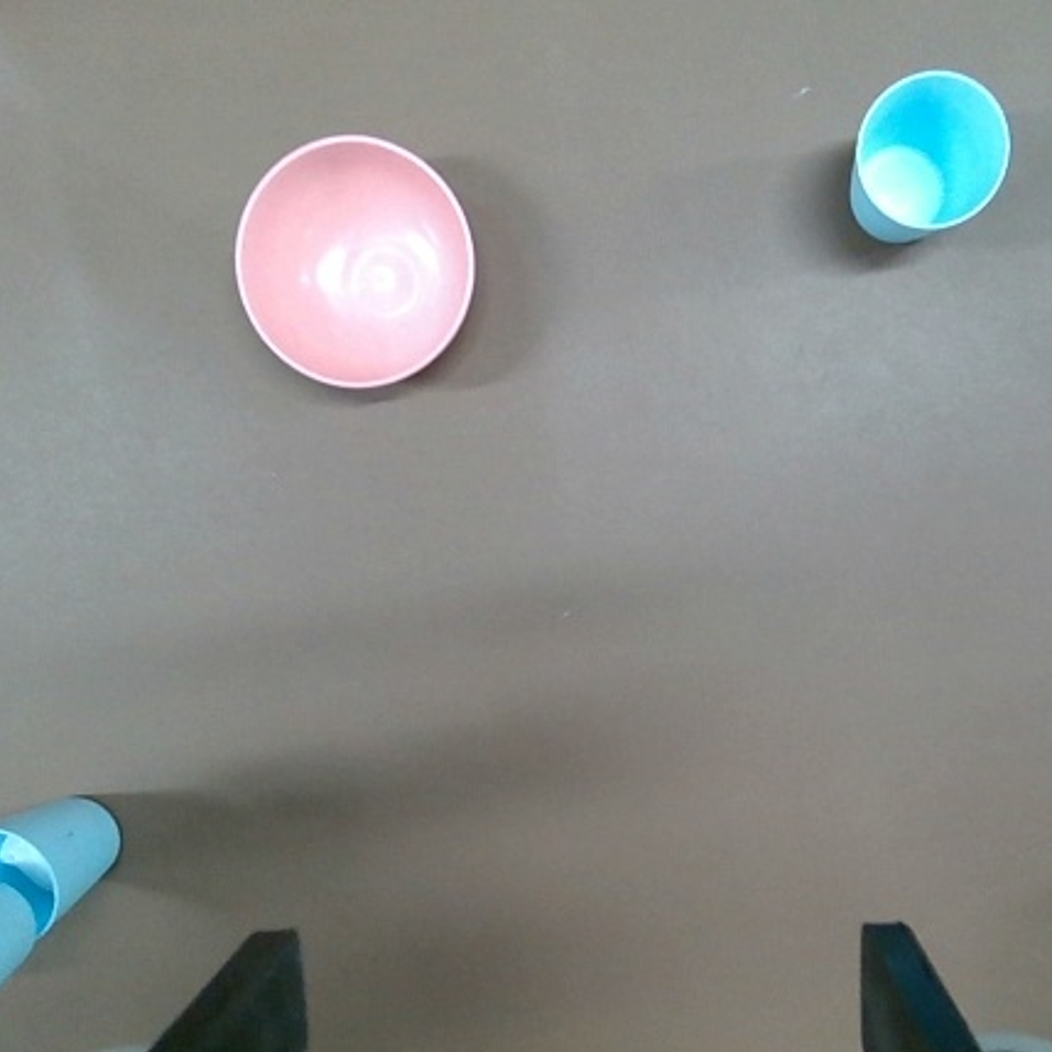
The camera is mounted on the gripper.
width of the pink bowl in scene: 13.4 centimeters
distance between the pink bowl seen at (356, 243) and the cup seen at (933, 145): 33.9 centimeters
the cup seen at (933, 145) z-depth: 53.5 centimeters
depth reading for the pink bowl: 56.1 centimeters
